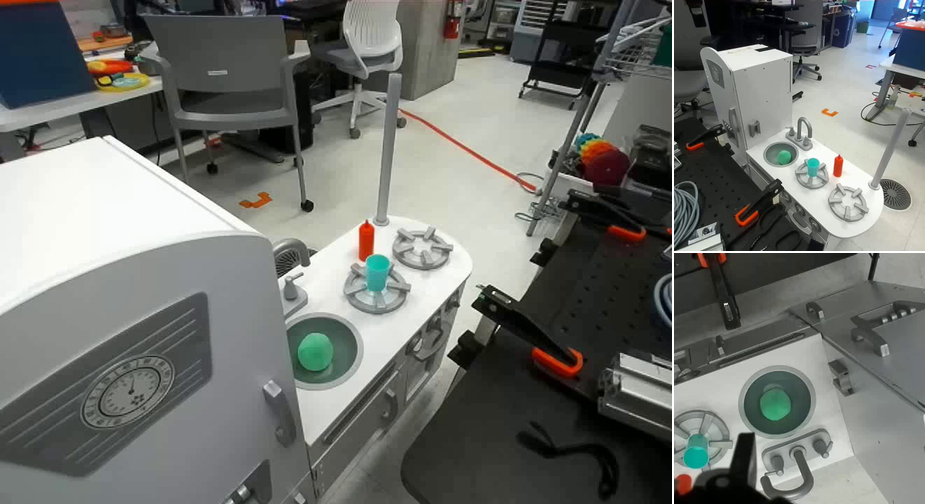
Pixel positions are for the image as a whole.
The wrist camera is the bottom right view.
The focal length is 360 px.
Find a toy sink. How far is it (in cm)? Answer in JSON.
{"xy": [799, 418], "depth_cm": 76.7}
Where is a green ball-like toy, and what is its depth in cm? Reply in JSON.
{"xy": [774, 404], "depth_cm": 75.4}
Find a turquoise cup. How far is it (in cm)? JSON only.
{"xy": [695, 453], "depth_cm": 66.8}
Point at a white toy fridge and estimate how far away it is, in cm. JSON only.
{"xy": [914, 366], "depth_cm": 45.9}
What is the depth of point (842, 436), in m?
0.804
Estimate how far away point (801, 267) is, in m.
0.420
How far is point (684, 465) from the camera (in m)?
0.760
